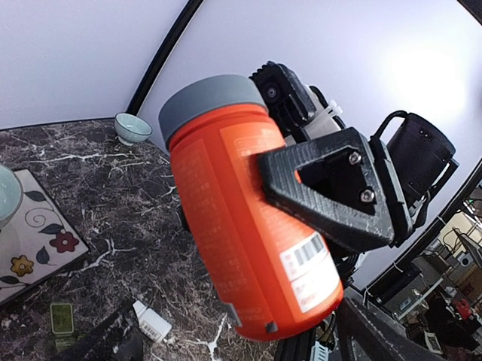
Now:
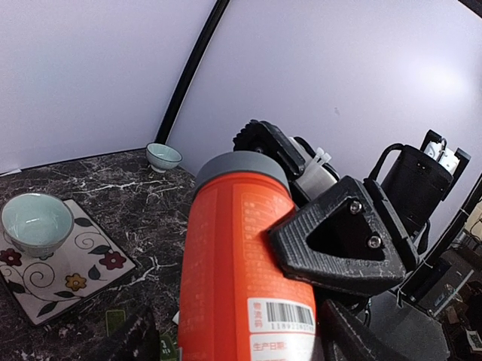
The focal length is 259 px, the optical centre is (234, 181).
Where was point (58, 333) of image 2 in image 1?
[1, 324]
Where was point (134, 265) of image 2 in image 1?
[87, 249]
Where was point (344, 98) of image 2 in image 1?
[332, 87]
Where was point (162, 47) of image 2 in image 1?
[144, 11]
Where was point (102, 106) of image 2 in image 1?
[72, 68]
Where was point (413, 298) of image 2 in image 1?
[379, 300]
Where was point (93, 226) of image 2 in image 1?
[46, 200]
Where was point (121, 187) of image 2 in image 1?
[83, 158]
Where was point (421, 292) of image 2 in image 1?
[388, 294]
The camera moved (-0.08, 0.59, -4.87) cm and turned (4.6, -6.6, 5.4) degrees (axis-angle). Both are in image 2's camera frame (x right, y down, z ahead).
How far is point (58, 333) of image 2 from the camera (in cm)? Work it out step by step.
Same point in image 1: (1, 324)
Lens distortion: too large to triangulate
Depth by eye ~ 24.0 cm
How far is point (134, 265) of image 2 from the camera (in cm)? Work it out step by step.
Same point in image 1: (87, 249)
Lens distortion: too large to triangulate
Depth by eye ~ 39.2 cm
